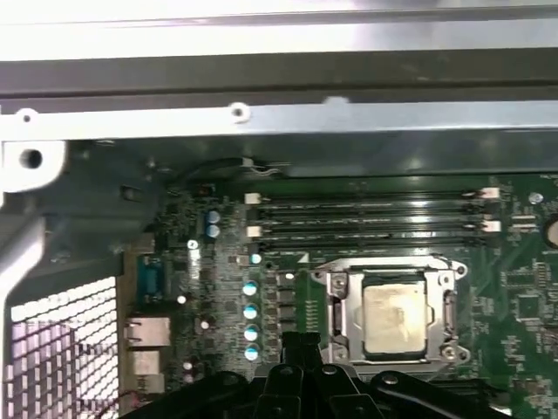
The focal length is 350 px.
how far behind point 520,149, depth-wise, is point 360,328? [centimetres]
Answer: 6.3 cm
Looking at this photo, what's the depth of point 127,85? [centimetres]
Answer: 8.0 cm
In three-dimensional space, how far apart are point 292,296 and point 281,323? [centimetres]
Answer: 1.9 cm
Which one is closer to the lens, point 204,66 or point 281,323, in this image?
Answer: point 204,66
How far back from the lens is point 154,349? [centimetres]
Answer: 20.0 cm
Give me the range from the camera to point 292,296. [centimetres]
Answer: 22.3 cm
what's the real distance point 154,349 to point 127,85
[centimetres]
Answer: 16.6 cm
